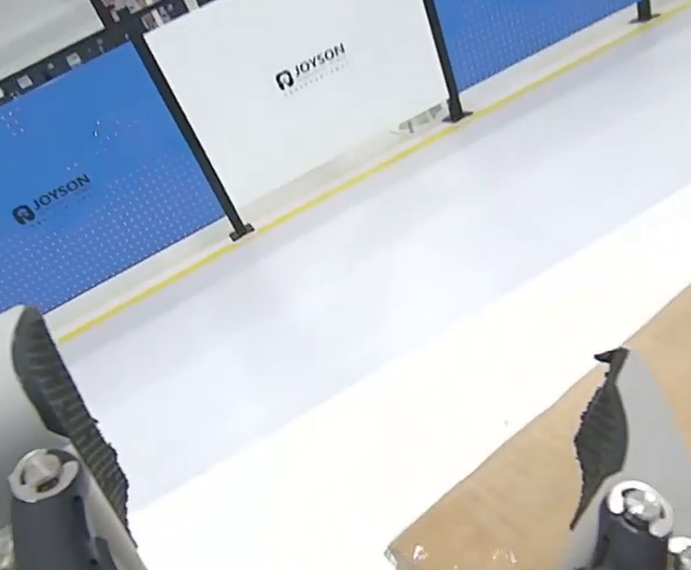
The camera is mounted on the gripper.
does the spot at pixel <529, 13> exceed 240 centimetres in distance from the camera Yep
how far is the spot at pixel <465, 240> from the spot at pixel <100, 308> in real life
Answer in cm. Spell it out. One hundred ninety-one centimetres
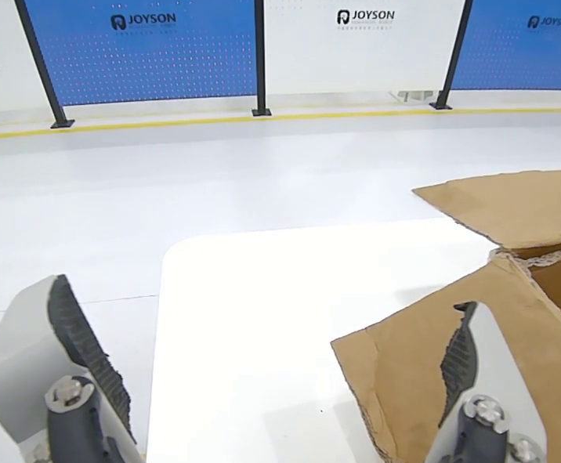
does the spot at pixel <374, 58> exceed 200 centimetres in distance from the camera Yep
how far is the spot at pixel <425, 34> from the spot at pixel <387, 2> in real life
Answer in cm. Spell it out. Thirty-eight centimetres
